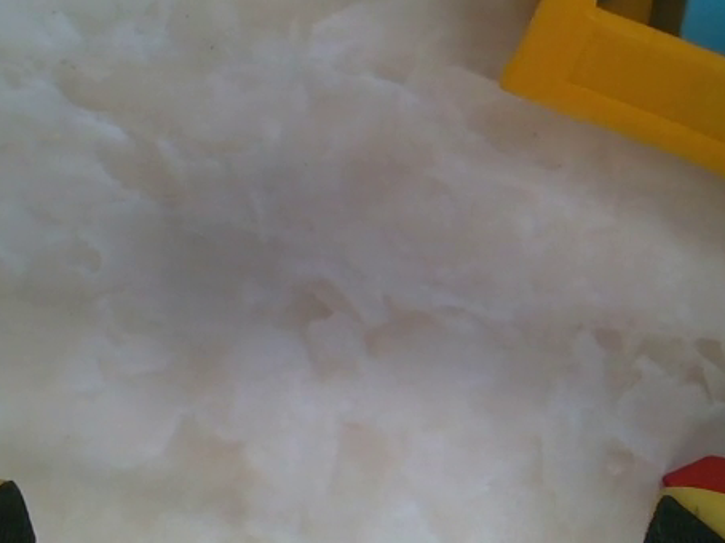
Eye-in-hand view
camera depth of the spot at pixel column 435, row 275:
197 mm
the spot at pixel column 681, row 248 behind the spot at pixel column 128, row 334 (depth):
38 mm
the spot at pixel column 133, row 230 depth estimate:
182 mm
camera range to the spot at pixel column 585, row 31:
169 mm
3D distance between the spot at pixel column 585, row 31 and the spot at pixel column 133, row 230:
136 mm
